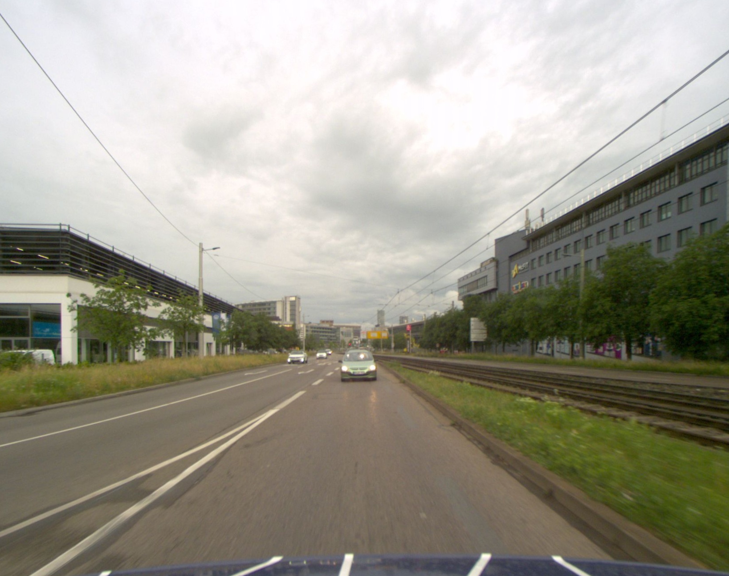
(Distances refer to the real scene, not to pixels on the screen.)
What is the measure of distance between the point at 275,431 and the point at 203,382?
50.4 ft

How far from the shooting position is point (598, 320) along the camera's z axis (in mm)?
35379

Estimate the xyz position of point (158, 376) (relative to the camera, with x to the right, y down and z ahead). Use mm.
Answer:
(-10873, 4681, 20459)

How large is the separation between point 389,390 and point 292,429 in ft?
23.1

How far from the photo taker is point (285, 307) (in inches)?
3051

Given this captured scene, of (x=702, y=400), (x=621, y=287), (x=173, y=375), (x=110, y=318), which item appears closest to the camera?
(x=702, y=400)

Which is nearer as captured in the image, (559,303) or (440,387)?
(440,387)

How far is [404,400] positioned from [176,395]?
32.1ft

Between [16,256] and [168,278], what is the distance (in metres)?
18.9

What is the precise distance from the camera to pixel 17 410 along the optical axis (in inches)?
443

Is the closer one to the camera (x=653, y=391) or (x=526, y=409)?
(x=526, y=409)

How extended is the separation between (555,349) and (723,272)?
44812 mm

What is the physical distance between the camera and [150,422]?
382 inches

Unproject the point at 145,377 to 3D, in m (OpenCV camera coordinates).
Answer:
(-11.01, 4.48, 19.46)

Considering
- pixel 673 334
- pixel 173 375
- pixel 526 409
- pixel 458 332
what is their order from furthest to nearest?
pixel 458 332 → pixel 673 334 → pixel 173 375 → pixel 526 409

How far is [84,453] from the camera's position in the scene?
6714mm

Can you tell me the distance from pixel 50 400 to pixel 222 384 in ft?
27.1

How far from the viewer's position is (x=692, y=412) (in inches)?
359

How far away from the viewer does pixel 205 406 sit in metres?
12.3

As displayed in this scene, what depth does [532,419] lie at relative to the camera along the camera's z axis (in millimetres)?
7071

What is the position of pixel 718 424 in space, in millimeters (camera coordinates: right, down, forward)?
(6673, 2603, 7594)

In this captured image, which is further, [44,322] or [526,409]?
[44,322]

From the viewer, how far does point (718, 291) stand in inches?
1037
